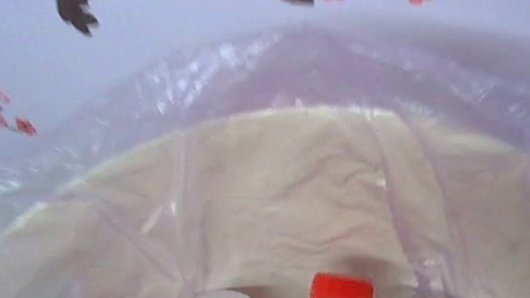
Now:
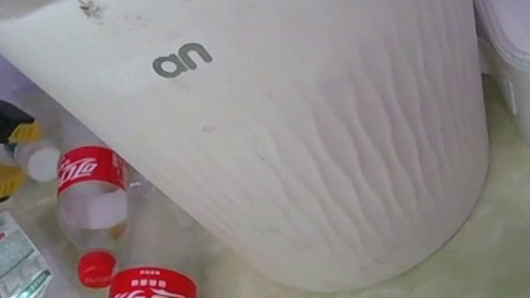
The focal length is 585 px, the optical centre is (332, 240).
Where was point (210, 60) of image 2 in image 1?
out of view
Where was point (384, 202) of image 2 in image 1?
out of view
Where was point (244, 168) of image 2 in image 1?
out of view
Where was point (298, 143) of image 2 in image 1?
out of view
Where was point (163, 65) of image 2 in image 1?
out of view
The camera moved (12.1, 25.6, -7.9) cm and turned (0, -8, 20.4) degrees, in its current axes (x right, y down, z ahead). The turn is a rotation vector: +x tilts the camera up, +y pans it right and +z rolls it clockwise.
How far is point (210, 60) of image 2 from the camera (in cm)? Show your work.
Same point in image 1: out of view, so can't triangulate
Estimated depth ≈ 22.1 cm
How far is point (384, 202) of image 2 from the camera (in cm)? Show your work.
Same point in image 1: out of view, so can't triangulate
Estimated depth ≈ 33.2 cm
